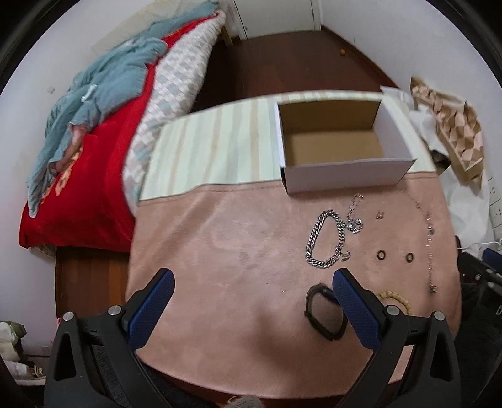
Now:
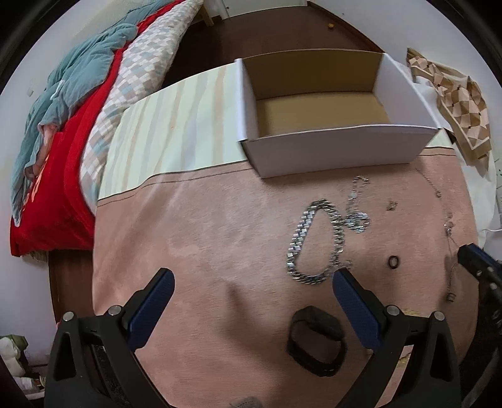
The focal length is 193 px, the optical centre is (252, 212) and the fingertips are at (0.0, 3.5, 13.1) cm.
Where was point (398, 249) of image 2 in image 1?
[385, 246]
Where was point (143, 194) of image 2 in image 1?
[191, 198]
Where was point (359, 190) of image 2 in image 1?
[356, 204]
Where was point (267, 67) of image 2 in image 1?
[295, 111]
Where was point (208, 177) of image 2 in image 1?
[247, 190]
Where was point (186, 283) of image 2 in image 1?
[226, 268]
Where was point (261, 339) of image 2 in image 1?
[283, 313]
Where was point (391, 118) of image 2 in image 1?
[384, 150]
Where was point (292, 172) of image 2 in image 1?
[310, 190]
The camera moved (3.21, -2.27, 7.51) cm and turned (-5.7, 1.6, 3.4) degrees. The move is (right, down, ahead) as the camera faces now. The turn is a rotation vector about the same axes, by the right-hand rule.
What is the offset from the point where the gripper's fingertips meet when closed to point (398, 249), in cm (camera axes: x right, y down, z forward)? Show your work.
In image 1: (385, 246)
Lens distortion: too large to triangulate
Depth by eye ≈ 14.9 cm
Right of the camera ≈ 14.6 cm
Down from the camera ≈ 3.7 cm
From the fingertips = (right, down, depth) − fingertips = (14.6, 3.7, 14.9) − (0.0, 3.5, 13.1) = (14.6, 0.2, 1.8) cm
Is that point where the fingertips would close? no
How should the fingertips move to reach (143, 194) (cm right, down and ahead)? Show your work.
In image 1: (191, 198)
Lens distortion: too large to triangulate
Depth by eye ≈ 22.5 cm
Right of the camera ≈ -14.4 cm
Down from the camera ≈ -2.4 cm
From the fingertips = (right, down, depth) − fingertips = (-14.4, -2.4, 22.5) − (0.0, 3.5, 13.1) = (-14.4, -5.9, 9.4) cm
Is that point where the fingertips would close? no
